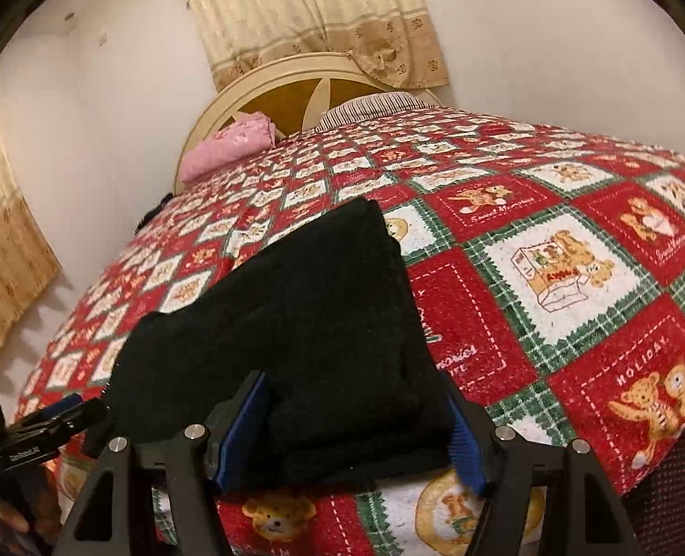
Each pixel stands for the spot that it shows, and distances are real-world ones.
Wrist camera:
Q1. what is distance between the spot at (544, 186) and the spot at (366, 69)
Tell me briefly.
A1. approx 170.7 cm

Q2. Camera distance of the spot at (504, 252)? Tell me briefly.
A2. Estimated at 15.4 cm.

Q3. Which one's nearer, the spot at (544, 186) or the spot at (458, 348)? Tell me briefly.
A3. The spot at (458, 348) is nearer.

